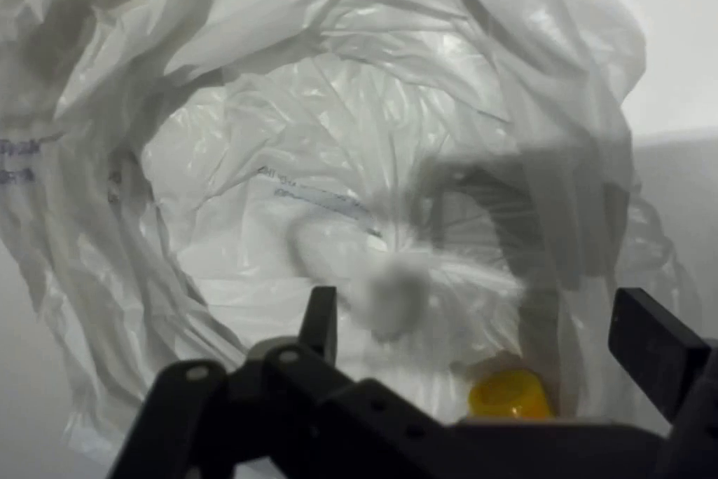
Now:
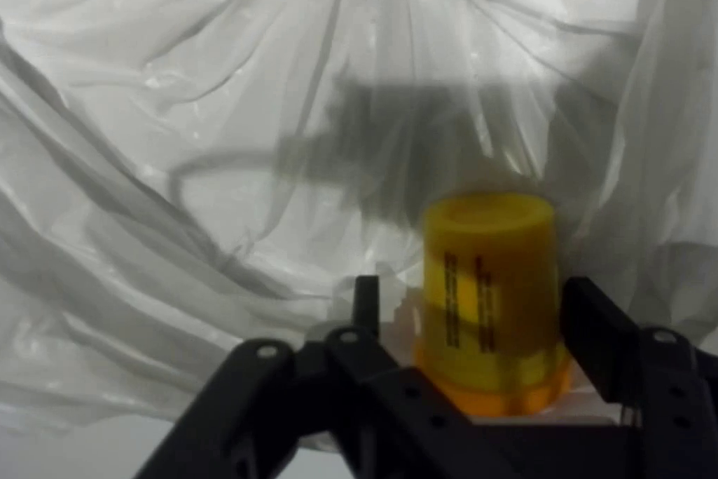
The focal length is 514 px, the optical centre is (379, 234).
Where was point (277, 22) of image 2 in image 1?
[356, 283]
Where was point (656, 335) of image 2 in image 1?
on the gripper
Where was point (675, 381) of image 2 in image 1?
on the gripper
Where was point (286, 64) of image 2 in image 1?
[361, 305]
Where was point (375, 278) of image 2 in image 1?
on the gripper
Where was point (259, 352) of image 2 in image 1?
on the gripper
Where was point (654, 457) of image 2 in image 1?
on the gripper
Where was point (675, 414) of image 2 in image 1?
on the gripper
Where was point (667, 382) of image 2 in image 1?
on the gripper
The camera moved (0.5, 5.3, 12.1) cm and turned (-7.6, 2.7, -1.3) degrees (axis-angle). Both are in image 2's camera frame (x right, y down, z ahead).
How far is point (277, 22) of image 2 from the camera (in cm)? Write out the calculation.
Match in image 1: (356, 283)
Lens distortion: small
Corrected for the turn = (356, 283) rotated by (7.6, -2.7, 1.3) degrees = (331, 214)
Parallax in y = 214 - 22 = 192 px
Pixels from centre = 214 - 234 = -20 px
Depth = (focal length * move down - pixels from centre * move ahead) / parallax = (514 * 5.3 - (-20) * 12.1) / 192 = (2724.2 - (-242)) / 192 = 2966.2 / 192 = 15.4 cm
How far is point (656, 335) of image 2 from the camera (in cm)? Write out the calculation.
Match in image 1: it moves with the camera, so can't triangulate
Depth ~ 12.3 cm
